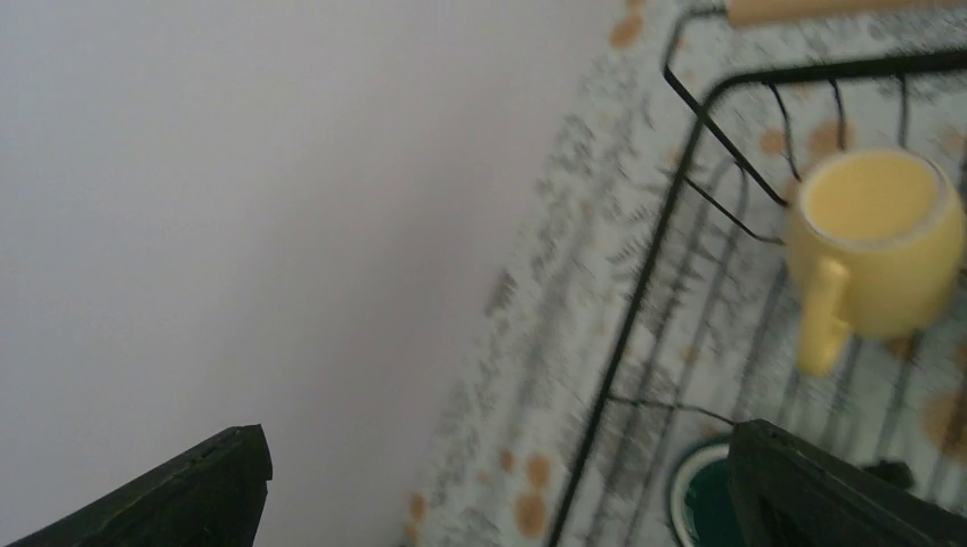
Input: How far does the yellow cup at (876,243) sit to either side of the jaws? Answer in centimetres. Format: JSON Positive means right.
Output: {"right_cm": 17.4}
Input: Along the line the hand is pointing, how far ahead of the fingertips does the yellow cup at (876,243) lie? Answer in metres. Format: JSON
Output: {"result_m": 0.138}
